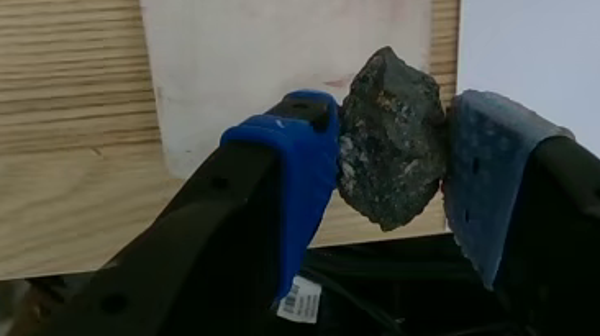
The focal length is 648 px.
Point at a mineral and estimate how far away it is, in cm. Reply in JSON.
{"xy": [391, 133], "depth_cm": 12.8}
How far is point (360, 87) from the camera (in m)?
0.13
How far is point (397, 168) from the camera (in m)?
0.13
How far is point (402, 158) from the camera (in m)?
0.13
